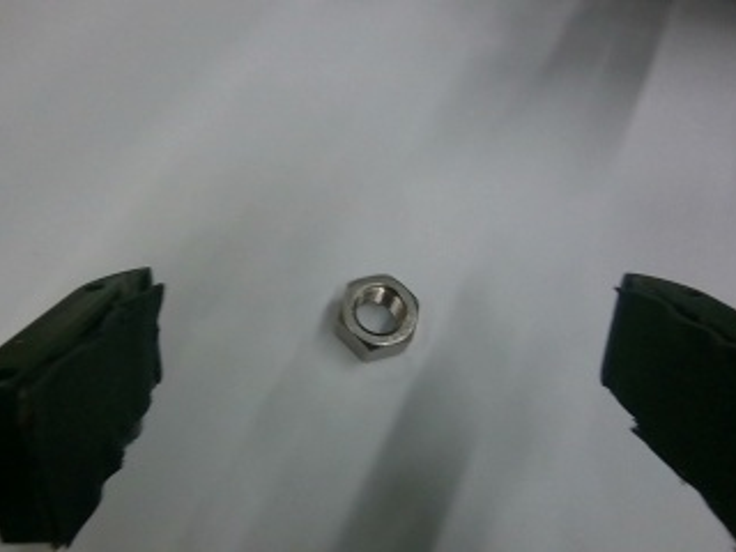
How much distance separates the camera from the small steel hex nut in millimetres? Tell me briefly.
Estimated at 150 mm.
Identify whichever of point (x=663, y=376) and point (x=173, y=33) lies farther from the camera. Answer in a sentence.
Point (x=173, y=33) is the more distant one.
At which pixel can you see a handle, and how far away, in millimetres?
I can't find the handle in this picture.
Which is further into the scene, point (x=123, y=224) or point (x=261, y=474)? Answer in a sentence.
Point (x=123, y=224) is the farther one.
